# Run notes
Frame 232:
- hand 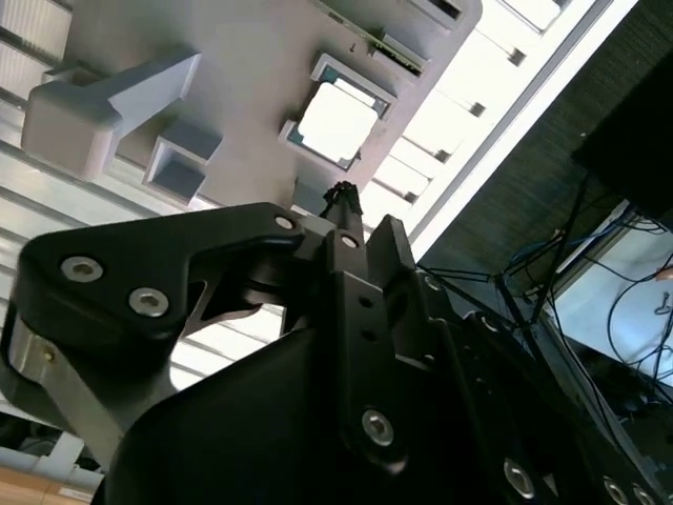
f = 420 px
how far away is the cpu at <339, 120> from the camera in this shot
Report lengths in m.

0.273

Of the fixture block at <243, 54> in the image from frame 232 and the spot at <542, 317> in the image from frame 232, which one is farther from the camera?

spot at <542, 317> in the image from frame 232

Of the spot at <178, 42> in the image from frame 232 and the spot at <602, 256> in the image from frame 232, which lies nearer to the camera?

spot at <178, 42> in the image from frame 232

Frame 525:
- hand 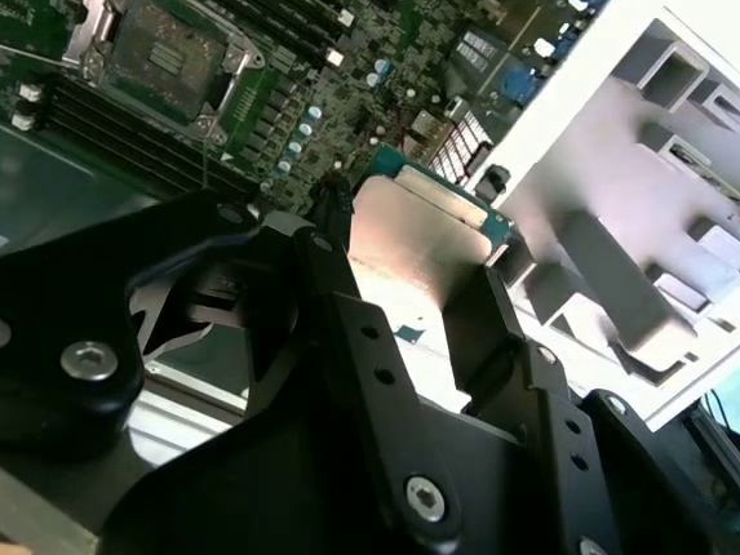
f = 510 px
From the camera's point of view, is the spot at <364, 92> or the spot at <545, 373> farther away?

spot at <364, 92>

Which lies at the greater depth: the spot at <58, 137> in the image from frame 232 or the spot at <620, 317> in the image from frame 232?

spot at <620, 317> in the image from frame 232

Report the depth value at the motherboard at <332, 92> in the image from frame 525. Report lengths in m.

0.320

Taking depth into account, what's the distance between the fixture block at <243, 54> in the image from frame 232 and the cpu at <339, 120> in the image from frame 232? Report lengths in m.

0.074

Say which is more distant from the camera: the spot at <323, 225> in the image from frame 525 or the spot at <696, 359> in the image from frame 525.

spot at <696, 359> in the image from frame 525

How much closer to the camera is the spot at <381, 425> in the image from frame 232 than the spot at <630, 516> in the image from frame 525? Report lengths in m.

0.026

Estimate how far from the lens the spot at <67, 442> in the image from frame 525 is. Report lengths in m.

0.062

